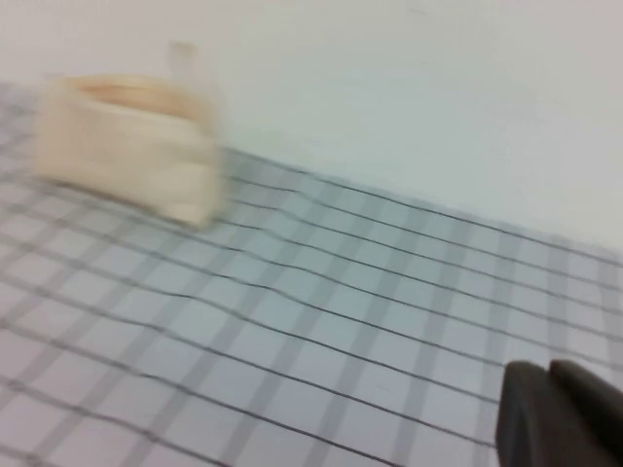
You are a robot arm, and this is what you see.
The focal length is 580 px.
From the lens, the pencil case at 128,146 is about 51 cm away.
Depth comparison of point 29,32 and point 297,252: the farther is point 29,32.
Looking through the camera, point 49,36 is about 69 cm away.
Of point 187,391 and point 418,148, the one farther from the camera is point 418,148.
